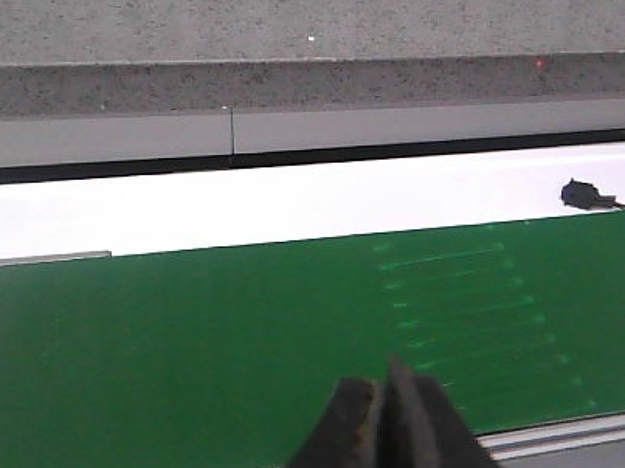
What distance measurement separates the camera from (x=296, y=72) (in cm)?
56.3

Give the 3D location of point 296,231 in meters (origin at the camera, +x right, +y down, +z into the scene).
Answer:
(-0.011, -0.002, 0.557)

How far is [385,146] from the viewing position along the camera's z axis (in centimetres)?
63.5

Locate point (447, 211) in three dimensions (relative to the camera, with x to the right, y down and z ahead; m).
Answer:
(0.104, -0.018, 0.582)

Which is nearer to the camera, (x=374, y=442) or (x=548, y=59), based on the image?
(x=374, y=442)

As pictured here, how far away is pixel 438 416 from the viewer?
101 mm

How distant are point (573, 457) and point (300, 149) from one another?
0.340 meters

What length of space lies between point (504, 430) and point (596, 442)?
0.051 metres

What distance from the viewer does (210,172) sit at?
1.996ft

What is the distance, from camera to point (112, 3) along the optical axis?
0.604 m

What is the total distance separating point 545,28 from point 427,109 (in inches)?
4.71

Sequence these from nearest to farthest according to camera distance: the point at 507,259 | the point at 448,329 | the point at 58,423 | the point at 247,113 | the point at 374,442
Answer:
the point at 374,442 → the point at 58,423 → the point at 448,329 → the point at 507,259 → the point at 247,113

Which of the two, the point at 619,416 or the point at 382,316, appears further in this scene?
the point at 382,316

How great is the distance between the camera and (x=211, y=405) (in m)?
0.355

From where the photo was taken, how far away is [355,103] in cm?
59.0

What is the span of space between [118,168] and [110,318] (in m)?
0.234

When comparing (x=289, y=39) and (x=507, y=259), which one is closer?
(x=507, y=259)

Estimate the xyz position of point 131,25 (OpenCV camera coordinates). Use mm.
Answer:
(-132, -152, 579)

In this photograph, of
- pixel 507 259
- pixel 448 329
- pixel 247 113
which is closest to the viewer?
pixel 448 329

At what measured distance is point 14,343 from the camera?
380mm

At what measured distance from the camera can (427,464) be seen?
0.087m

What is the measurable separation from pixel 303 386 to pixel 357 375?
0.027 m

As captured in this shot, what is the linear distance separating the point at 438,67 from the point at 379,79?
47mm
